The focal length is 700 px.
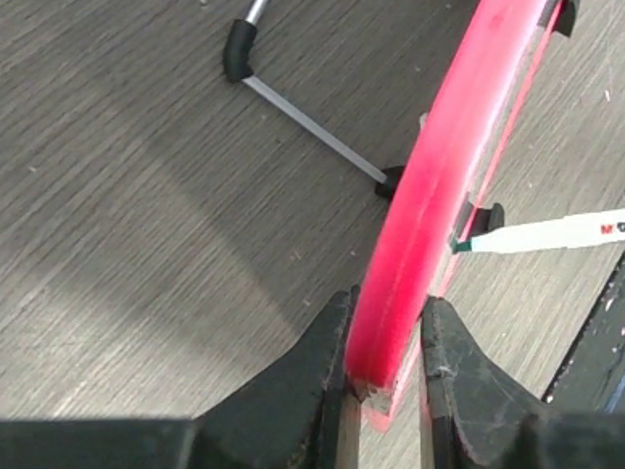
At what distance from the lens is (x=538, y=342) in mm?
424

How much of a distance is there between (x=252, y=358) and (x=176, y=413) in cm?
3.9

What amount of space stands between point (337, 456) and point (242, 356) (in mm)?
221

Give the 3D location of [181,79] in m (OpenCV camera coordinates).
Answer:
(-0.051, -0.062, 0.285)

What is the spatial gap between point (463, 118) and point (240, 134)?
0.192 m

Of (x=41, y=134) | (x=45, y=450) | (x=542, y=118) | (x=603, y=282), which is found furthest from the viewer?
(x=603, y=282)

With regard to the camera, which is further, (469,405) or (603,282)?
(603,282)

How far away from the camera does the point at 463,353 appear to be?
0.104m

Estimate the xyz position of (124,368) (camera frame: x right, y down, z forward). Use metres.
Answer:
(-0.070, 0.051, 0.274)

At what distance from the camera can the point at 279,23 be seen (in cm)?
31.1

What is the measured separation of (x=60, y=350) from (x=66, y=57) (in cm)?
10.5

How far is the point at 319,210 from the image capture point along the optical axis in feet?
1.065

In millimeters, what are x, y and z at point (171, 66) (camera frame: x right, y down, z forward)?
(-55, -66, 283)

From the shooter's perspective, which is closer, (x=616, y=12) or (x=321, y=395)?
(x=321, y=395)

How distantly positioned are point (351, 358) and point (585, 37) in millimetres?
410

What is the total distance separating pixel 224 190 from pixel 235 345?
0.065 meters

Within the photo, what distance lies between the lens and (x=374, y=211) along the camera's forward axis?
1.128 ft

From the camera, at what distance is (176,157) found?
0.934 feet

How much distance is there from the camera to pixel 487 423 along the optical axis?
0.253 feet

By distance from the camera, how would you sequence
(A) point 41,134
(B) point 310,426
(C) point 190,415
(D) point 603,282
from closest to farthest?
1. (B) point 310,426
2. (A) point 41,134
3. (C) point 190,415
4. (D) point 603,282

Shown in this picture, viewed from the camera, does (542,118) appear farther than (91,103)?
Yes

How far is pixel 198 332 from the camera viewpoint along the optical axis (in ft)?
0.954

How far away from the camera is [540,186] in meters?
0.422
